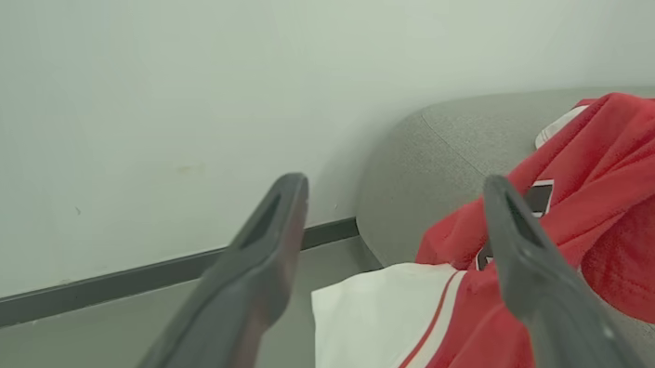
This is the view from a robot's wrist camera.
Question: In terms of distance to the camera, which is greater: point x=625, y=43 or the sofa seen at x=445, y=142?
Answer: Point x=625, y=43 is deeper.

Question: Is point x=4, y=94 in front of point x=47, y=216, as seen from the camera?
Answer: Yep.

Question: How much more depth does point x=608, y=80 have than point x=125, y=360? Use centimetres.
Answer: Roughly 35.1cm farther from the camera.

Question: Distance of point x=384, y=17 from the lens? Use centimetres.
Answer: Approximately 57.9cm.

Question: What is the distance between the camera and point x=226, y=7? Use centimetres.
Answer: Estimated at 48.4cm.

